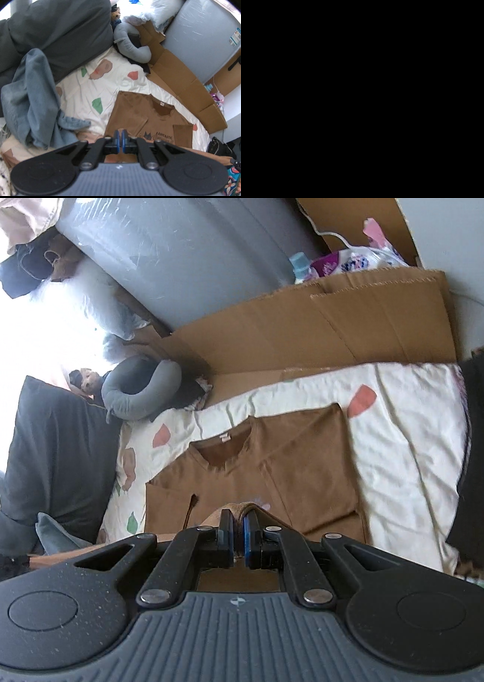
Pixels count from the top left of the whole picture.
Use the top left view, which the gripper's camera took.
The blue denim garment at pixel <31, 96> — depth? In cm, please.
25 centimeters
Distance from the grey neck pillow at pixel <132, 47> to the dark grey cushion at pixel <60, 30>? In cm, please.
39 centimeters
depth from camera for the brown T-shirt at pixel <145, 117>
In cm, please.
55 centimeters
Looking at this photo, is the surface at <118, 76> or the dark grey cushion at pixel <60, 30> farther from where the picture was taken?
the surface at <118, 76>
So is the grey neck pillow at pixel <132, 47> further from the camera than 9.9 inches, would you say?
yes
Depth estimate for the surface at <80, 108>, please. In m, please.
0.46 meters
